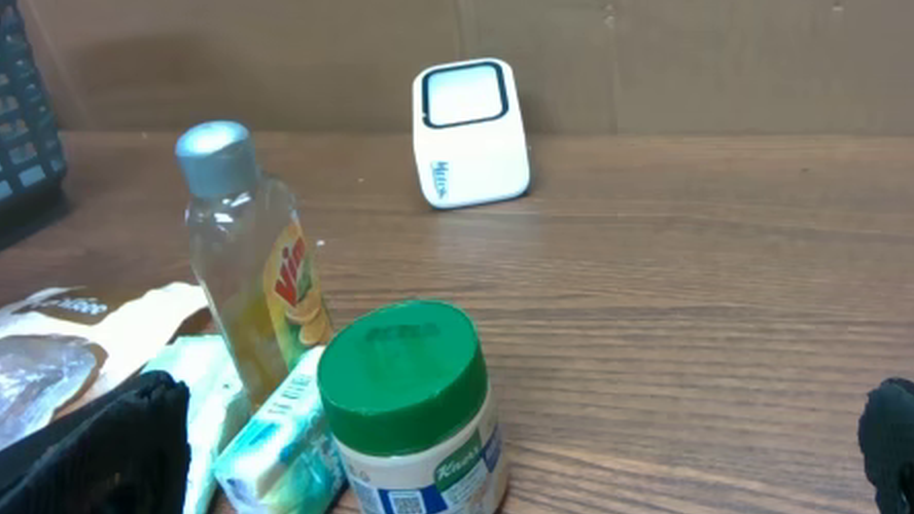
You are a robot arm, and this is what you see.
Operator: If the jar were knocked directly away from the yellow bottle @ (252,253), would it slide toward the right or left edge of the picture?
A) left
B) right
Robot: B
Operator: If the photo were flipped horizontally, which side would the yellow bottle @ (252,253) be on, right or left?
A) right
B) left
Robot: A
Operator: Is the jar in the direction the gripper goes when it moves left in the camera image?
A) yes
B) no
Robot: A
